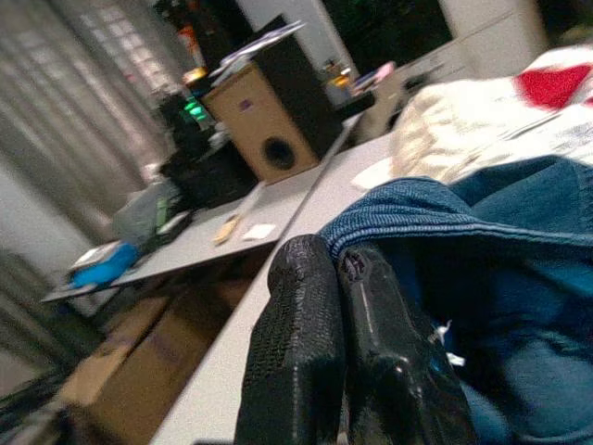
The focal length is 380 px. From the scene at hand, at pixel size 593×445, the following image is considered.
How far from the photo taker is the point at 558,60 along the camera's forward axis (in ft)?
1.825

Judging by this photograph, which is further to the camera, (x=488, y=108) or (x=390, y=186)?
(x=488, y=108)

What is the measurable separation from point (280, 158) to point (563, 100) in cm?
76.3

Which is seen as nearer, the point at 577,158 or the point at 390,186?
the point at 390,186

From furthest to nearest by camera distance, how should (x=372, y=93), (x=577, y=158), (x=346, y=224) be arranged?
(x=372, y=93), (x=577, y=158), (x=346, y=224)

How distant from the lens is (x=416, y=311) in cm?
7.0

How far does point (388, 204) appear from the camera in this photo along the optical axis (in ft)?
0.353

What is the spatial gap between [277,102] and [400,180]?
36.38 inches

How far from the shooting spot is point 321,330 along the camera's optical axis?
0.064m

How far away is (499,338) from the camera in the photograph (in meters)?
0.141

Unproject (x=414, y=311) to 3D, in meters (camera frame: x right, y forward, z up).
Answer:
(0.021, 0.070, -0.015)

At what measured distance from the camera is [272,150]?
112.0cm

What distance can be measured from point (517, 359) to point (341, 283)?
0.099 meters

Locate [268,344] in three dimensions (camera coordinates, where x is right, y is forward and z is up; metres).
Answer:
(-0.006, 0.064, -0.020)

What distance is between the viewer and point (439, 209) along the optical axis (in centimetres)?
11.1

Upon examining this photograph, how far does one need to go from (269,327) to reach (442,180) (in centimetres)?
39.6

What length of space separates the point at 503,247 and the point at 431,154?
1.160ft

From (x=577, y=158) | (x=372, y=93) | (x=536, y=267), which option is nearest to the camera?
(x=536, y=267)

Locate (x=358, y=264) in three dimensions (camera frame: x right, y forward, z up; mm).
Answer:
(12, 79, -7)

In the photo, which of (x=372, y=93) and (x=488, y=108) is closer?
(x=488, y=108)

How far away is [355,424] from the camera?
63 mm

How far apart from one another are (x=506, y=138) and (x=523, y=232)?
1.060 feet

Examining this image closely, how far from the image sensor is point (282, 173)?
1.169 metres
